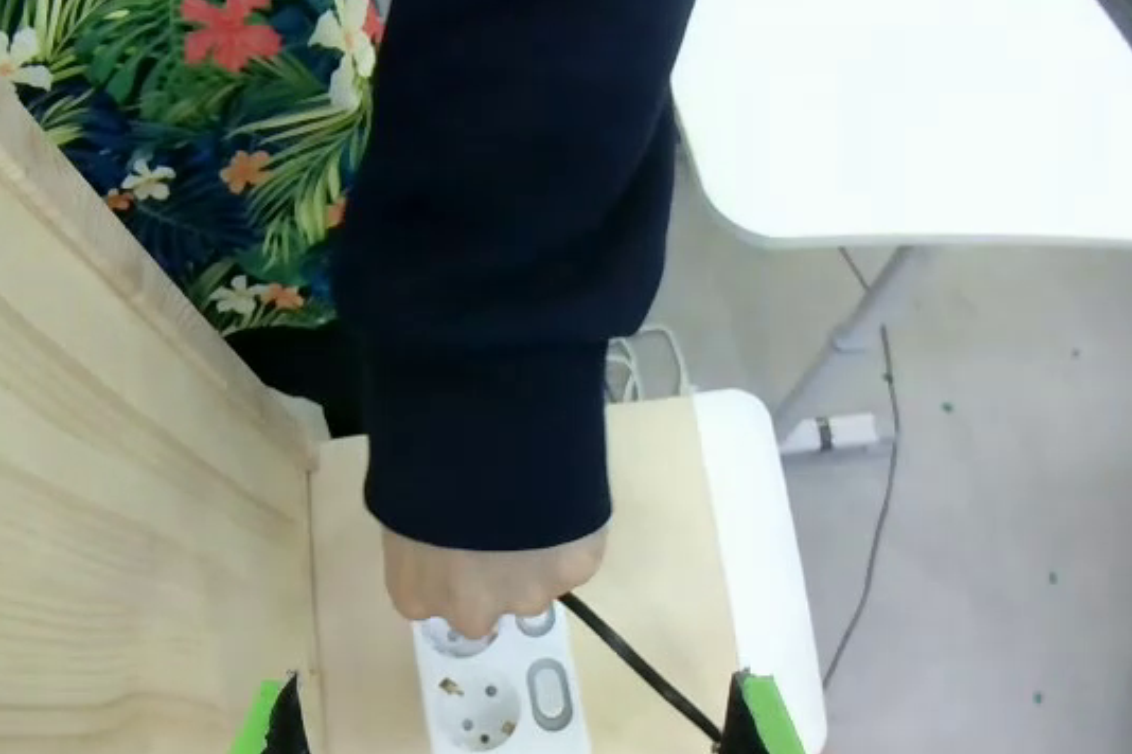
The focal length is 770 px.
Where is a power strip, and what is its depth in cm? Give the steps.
Position in the image: (503, 702)
Edge pixels: (424, 715), (579, 691)
Apparent size = sqrt((579 - 424)^2 + (715 - 691)^2) = 157 px
True size: about 6.9 cm
Depth = focal length * true size / apparent size = 770 * 6.9 / 157 = 33.8 cm
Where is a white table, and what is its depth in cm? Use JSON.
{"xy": [923, 85], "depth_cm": 53.4}
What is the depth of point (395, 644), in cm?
37.3
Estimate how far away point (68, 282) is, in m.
0.178
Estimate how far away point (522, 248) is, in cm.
19.9
